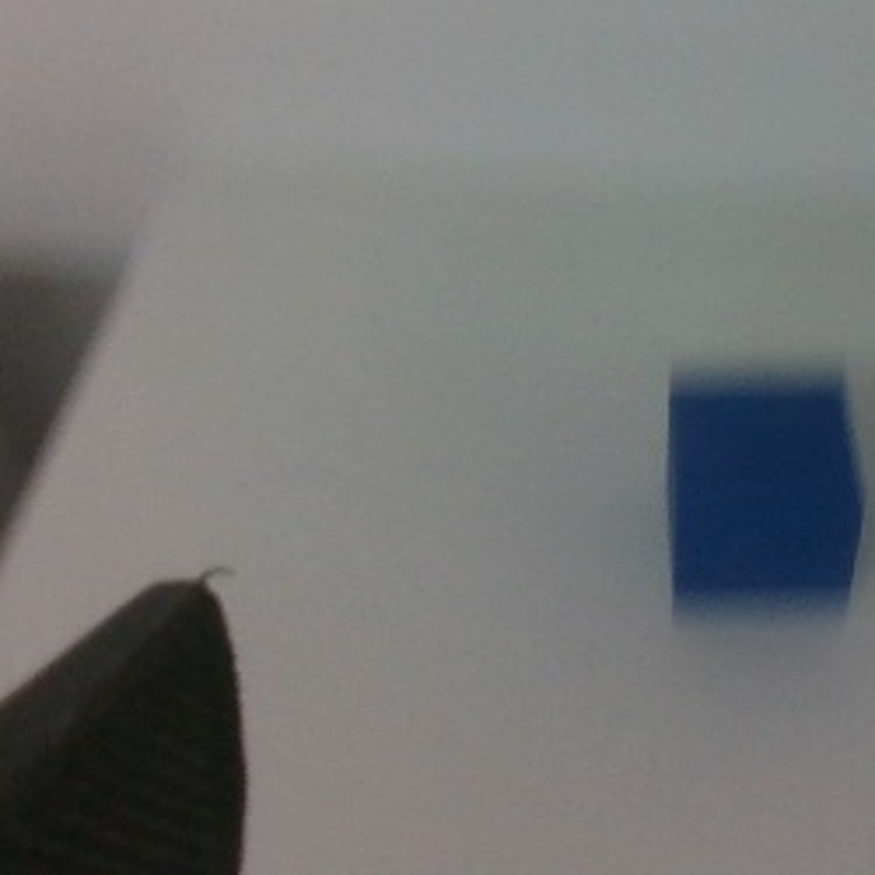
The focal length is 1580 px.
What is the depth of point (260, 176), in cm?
58.5
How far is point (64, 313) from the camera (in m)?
0.608
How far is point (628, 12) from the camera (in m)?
0.529
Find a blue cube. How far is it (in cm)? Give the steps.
Position in the image: (768, 505)
Edge pixels: (763, 381), (768, 601)
Apparent span = sqrt((768 - 763)^2 + (601 - 381)^2) = 220 px
Actual span ≈ 6.1 cm
Distance = focal length * actual span / apparent span = 1580 * 6.1 / 220 = 43.8 cm
